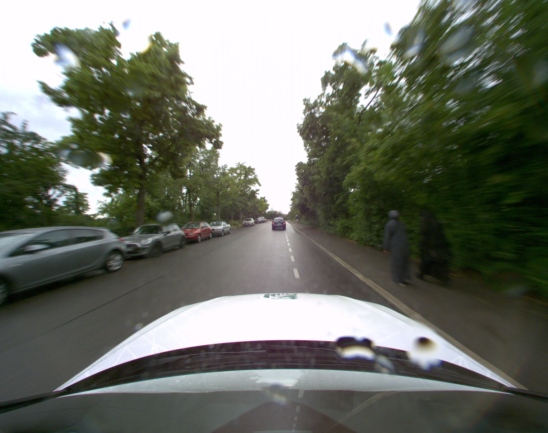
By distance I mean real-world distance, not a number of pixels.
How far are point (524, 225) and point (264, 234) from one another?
16.0 metres

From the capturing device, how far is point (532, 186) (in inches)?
129

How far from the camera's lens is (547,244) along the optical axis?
3.25 meters

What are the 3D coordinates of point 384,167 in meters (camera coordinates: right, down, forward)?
(2.87, -1.27, 5.51)

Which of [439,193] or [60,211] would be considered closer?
[439,193]

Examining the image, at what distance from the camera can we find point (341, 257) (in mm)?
7288

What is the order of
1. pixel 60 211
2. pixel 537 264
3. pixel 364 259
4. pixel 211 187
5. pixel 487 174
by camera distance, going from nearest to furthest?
pixel 537 264, pixel 487 174, pixel 364 259, pixel 60 211, pixel 211 187

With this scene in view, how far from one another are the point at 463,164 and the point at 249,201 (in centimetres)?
3985

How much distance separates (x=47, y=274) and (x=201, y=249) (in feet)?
19.1

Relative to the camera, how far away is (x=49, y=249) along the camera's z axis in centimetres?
476

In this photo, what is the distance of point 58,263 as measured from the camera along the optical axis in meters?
4.81

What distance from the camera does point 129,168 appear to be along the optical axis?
33.4 ft

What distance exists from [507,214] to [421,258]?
1522 millimetres

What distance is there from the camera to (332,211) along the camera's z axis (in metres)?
15.4

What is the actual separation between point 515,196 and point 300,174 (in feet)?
48.0

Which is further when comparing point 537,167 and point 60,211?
point 60,211

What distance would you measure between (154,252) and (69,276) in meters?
3.71

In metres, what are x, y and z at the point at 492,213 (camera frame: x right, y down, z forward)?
(3.95, -0.04, 3.77)

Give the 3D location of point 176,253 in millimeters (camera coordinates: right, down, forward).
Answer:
(-4562, 1699, 9207)

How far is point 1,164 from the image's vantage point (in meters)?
9.36

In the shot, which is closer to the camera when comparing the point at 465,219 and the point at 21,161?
the point at 465,219

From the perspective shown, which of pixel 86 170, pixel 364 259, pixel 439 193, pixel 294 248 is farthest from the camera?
pixel 86 170

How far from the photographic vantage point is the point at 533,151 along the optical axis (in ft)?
10.00
